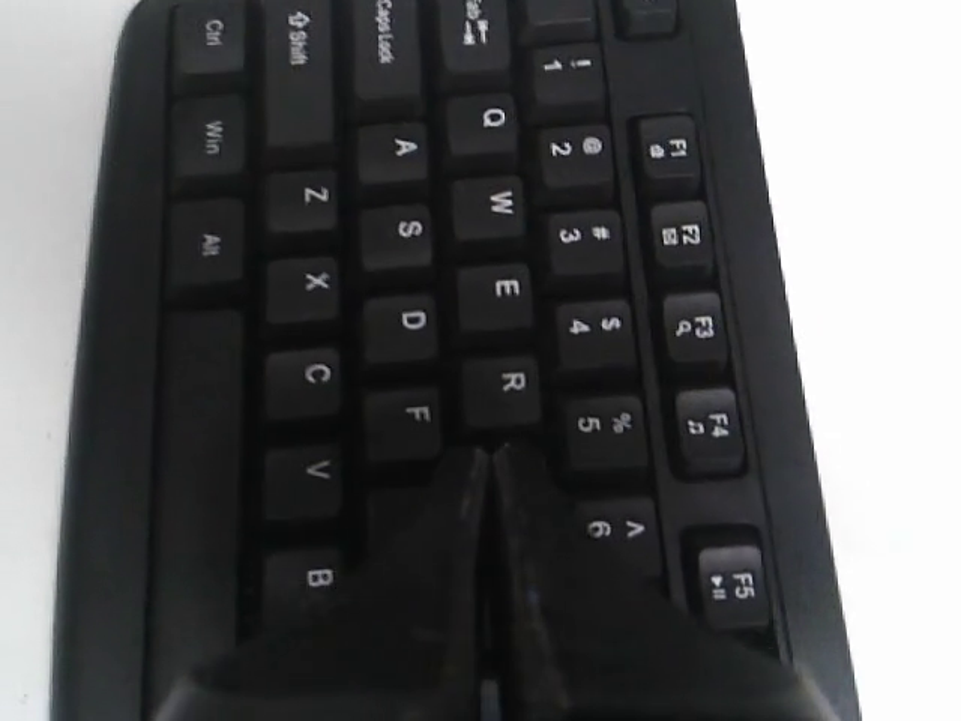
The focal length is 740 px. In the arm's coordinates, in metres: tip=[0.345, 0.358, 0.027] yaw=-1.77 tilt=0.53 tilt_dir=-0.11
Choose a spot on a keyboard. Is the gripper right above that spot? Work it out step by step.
Keyboard: pixel (210, 451)
Spot straight below the gripper: (489, 531)
Error right in the image ≈ -0.053 m
Error up in the image ≈ 0.014 m
Image right, in the arm's axes = (cos(yaw), sin(yaw)) = (cos(-1.77), sin(-1.77)) = (-0.198, -0.980)
Image up, in the arm's axes = (-sin(yaw), cos(yaw)) = (0.980, -0.198)
Move = error right × image right + error up × image up = -0.053 × (-0.198, -0.980) + 0.014 × (0.980, -0.198) = (0.024, 0.049) m
Goal = tip + move = (0.345, 0.358) + (0.024, 0.049) = (0.369, 0.407) m
Length of the move = √(0.024² + 0.049²) = 0.055 m
Lined up (within 0.02 m)? 0.055 ≥ 0.02, so no
